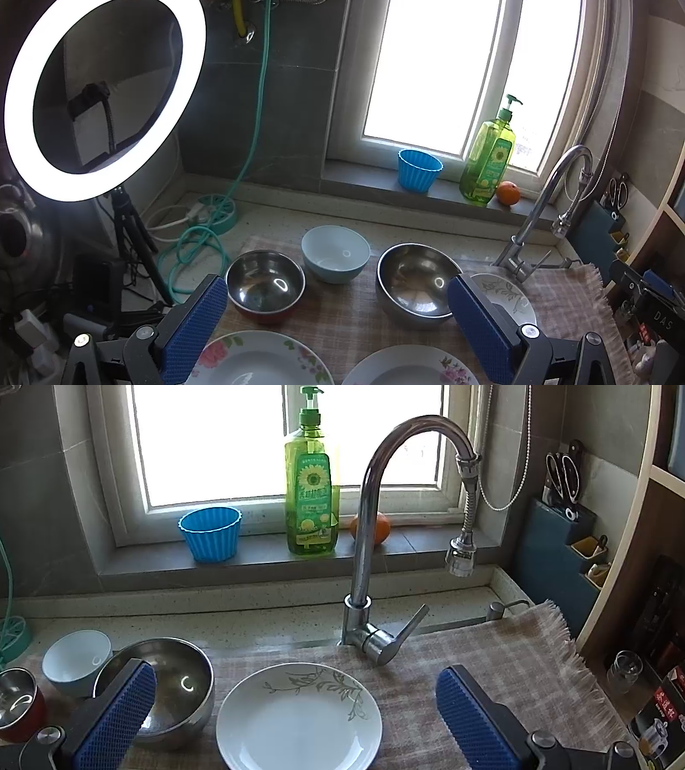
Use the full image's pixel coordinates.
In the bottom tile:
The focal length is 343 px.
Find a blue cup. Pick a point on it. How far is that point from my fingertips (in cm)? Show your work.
Where the fingertips would meet: at (296, 661), depth: about 12.9 cm
Blue cup: at (211, 533), depth: about 54.5 cm
Forward = object depth - fingertip depth = 54.5 - 12.9 = 41.6 cm
Right of the fingertips: about -13.6 cm
Down from the fingertips: about -9.2 cm
Distance = sqrt(forward^2 + right^2 + down^2) = sqrt(41.6^2 + (-13.6)^2 + (-9.2)^2) = 44.7 cm
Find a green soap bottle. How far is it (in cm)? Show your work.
Pixel: (312, 489)
Edges: (285, 471), (338, 470)
Size in pixels = sqrt((338 - 285)^2 + (471 - 470)^2) = 53 px
Actual size: about 8.5 cm
Distance = focal length * actual size / size in pixels = 343 * 8.5 / 53 = 55.0 cm
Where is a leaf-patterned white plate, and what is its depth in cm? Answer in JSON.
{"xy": [299, 730], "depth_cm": 36.5}
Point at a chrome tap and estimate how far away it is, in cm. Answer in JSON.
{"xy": [365, 538], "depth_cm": 39.9}
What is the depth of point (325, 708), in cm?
39.0
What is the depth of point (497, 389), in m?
0.526
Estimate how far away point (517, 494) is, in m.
0.532
